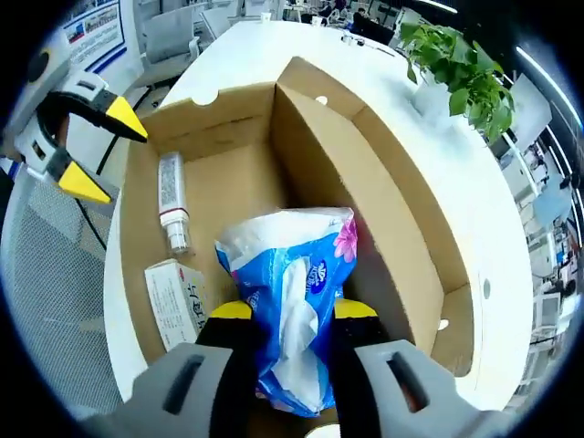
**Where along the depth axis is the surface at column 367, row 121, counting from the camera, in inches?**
10.0 in

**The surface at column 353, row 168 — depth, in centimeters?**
15.1 cm

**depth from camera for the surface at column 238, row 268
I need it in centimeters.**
9.4 cm

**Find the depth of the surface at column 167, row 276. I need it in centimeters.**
10.6 cm

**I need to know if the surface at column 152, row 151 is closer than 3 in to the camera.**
no

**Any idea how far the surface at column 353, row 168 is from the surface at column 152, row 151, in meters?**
0.210 m

